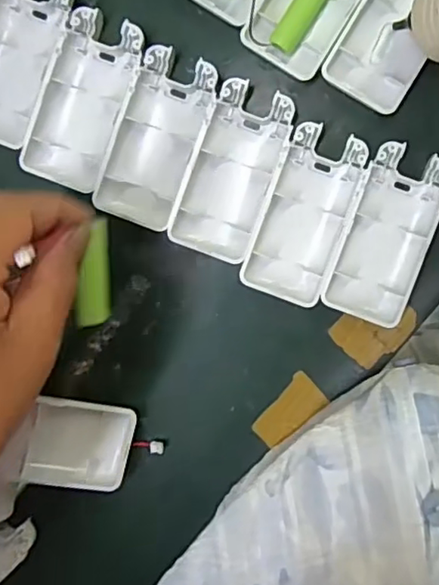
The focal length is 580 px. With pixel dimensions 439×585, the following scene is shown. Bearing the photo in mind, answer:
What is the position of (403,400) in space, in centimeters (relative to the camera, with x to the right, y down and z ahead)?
(8.3, 4.8, 26.2)

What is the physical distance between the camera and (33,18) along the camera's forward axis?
1.066ft

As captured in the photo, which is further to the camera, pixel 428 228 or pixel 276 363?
pixel 276 363

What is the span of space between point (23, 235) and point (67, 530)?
0.22m

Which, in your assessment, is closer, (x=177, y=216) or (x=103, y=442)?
(x=177, y=216)

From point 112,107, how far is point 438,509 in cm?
25.8

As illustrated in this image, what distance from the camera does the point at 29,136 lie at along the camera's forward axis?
325 millimetres

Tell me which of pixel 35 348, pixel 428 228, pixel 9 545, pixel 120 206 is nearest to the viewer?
pixel 35 348

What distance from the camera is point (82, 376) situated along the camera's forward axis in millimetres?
364

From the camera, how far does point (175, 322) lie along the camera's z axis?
13.70 inches

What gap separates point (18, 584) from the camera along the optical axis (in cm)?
38.5

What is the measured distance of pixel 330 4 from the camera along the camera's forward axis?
0.956ft

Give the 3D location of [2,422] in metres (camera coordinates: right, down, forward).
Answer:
(-0.081, 0.047, 0.240)

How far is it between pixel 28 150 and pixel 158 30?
0.10 m

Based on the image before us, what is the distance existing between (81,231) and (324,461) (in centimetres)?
14.8

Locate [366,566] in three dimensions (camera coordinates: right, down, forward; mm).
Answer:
(60, 109, 246)

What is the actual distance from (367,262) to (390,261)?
0.01 m

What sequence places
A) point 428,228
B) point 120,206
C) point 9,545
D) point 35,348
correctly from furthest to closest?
point 9,545, point 120,206, point 428,228, point 35,348

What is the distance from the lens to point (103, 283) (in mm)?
292

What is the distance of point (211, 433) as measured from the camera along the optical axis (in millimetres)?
356

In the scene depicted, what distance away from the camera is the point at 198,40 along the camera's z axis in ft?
1.02

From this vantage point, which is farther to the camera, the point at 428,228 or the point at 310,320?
the point at 310,320

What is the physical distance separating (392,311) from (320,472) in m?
0.10
